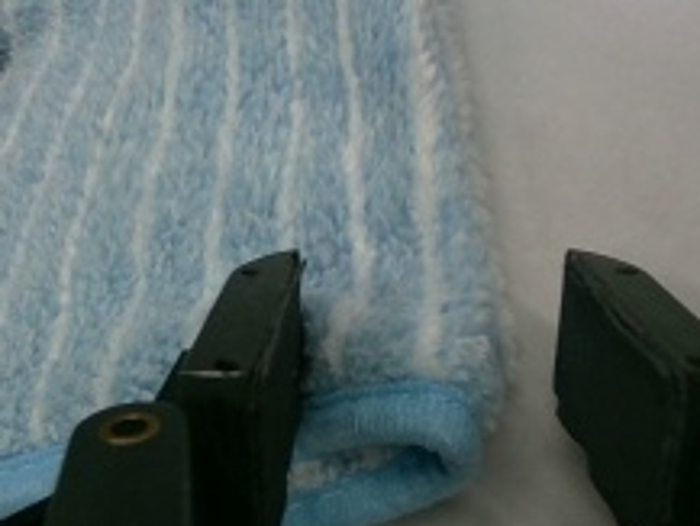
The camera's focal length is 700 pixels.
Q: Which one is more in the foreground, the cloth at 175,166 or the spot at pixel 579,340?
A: spot at pixel 579,340
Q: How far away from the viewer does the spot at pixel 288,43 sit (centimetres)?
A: 16.6
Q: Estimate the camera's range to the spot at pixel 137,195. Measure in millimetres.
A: 158
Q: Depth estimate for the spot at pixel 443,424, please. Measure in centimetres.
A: 8.8
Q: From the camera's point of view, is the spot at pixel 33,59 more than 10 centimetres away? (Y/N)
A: Y
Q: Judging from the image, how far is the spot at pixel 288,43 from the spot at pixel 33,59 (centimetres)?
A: 7.2
